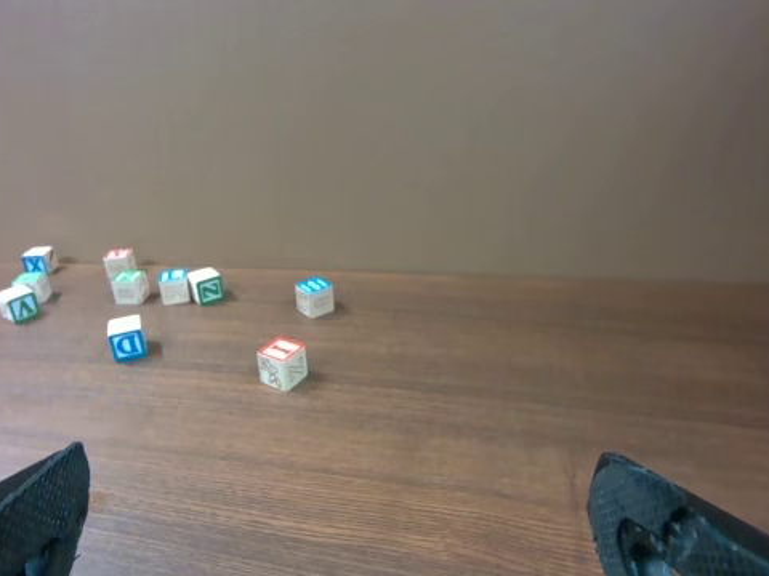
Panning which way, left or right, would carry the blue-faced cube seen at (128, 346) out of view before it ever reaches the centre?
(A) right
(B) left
(A)
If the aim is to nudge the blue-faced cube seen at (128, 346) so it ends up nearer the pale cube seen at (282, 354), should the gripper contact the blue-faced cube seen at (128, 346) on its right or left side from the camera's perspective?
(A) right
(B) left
(B)
